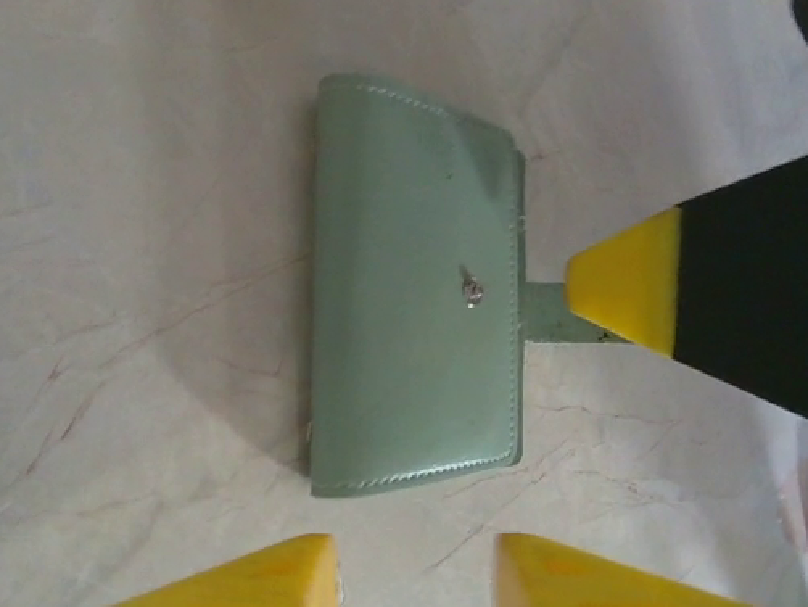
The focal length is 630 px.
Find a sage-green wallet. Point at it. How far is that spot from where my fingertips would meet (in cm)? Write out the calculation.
Where the fingertips would meet: pixel (414, 568), depth ≈ 9.3 cm
Sage-green wallet: pixel (416, 351), depth ≈ 17.1 cm
Ahead = object depth - fingertip depth = 17.1 - 9.3 = 7.8 cm
Right of the fingertips ≈ 0.1 cm
Down from the fingertips ≈ -2.9 cm
Total distance = √(ahead² + right² + down²) = √(7.8² + 0.1² + (-2.9)²) = 8.3 cm
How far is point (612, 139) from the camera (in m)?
0.260
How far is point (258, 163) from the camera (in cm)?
15.6
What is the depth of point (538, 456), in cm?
22.2
